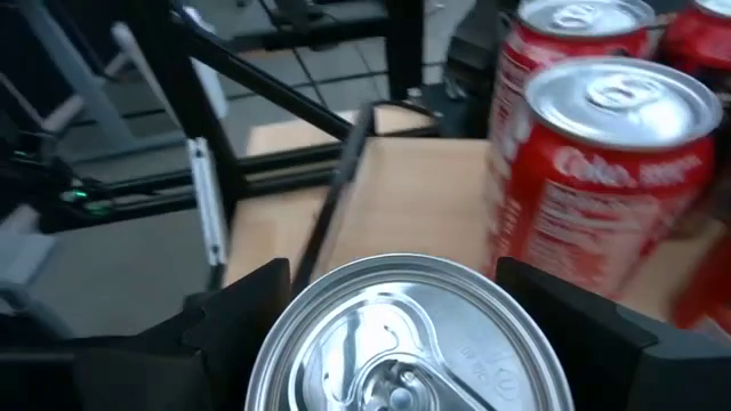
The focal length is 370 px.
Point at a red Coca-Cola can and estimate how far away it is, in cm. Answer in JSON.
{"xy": [602, 160], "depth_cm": 11.5}
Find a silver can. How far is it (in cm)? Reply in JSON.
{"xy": [402, 336], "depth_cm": 7.4}
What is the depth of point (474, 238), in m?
0.239
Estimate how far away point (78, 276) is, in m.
1.521
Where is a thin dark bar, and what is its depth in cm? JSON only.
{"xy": [363, 126], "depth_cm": 28.6}
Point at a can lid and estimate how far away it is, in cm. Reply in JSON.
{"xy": [620, 102], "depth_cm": 11.7}
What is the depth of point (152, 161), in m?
2.069
